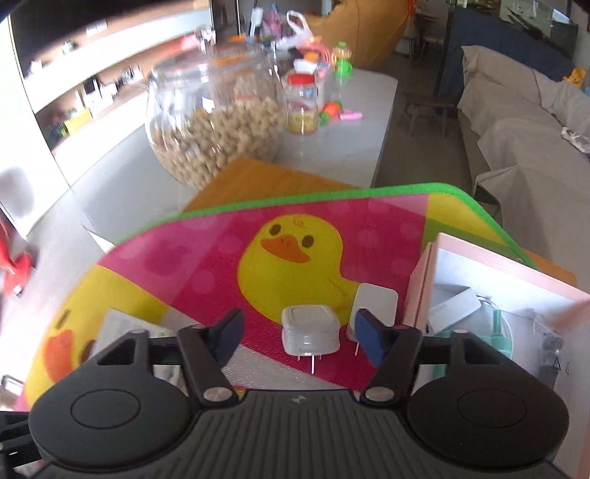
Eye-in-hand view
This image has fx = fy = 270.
(1) Tell me the distance from the viewpoint to the open pink box at (417, 291). Report lengths in millimetres. Number only.
Solution: 182
(2) How far back is pixel (256, 115) relative to the white plug adapter at (311, 330), as seen by the camera? Report lengths in millimetres. Number only.
Solution: 268
(3) Has pixel (534, 233) got more than 1000 mm of space between it and the camera?
Solution: Nope
(4) Ranking the cartoon duck mat at (207, 265) and pixel (86, 251) by distance from the camera, which comes out farther?
Solution: pixel (86, 251)
(5) Find the real distance, not the image one, between the white plug adapter at (311, 330) and the cartoon duck mat at (207, 265). Report lengths in millimetres. Number only.
Solution: 125
